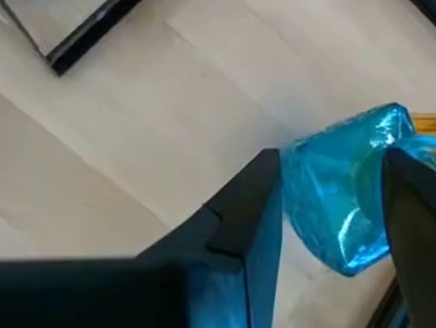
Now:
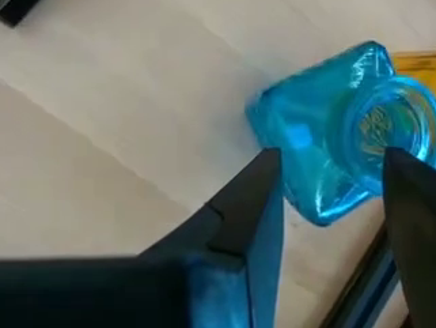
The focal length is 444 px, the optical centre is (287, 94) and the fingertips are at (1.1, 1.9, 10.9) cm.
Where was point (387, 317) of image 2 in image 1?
out of view
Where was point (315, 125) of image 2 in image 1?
[345, 179]
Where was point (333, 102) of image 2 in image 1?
[361, 158]
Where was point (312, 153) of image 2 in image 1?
[345, 204]
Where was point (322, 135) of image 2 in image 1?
[352, 189]
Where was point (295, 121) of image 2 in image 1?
[325, 175]
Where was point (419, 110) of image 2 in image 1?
out of view
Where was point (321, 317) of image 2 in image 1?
out of view
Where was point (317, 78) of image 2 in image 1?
[345, 135]
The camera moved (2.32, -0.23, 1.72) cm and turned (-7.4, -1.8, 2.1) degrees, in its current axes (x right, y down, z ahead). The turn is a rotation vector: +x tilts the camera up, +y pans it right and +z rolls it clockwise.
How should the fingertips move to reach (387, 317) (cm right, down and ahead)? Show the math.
In image 1: out of view, so can't triangulate
Depth by eye ≈ 29.0 cm
Right of the camera ≈ 6.6 cm
Down from the camera ≈ 14.7 cm
From the fingertips = (right, down, depth) − fingertips = (6.6, 14.7, 29.0) − (1.1, 1.9, 10.9) = (5.5, 12.8, 18.1) cm
Is that point where the fingertips would close? no
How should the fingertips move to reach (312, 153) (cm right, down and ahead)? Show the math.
In image 1: (345, 204)
Lens distortion: small
Corrected for the turn = (345, 204) rotated by (7.4, 1.8, -2.1) degrees = (361, 143)
Parallax in x = 361 − 312 = 49 px
Pixels from centre = 361 − 287 = 74 px
Depth = (focal length × move right − pixels from centre × move ahead) ÷ parallax = (444 × 2.32 − 74 × 1.72) ÷ 49 = (1030.08 − 127.28) ÷ 49 = 902.8 ÷ 49 = 18.4 cm
Right of the camera = (x − centre x) × depth ÷ focal length = (312 − 287) × 18.4 ÷ 444 = 1.0 cm
Down from the camera = (y − centre y) × depth ÷ focal length = (153 − 94) × 18.4 ÷ 444 = 2.4 cm
From the fingertips = (right, down, depth) − fingertips = (1.0, 2.4, 18.4) − (1.1, 1.9, 10.9) = (-0.1, 0.5, 7.5) cm
Is that point where the fingertips would close? no
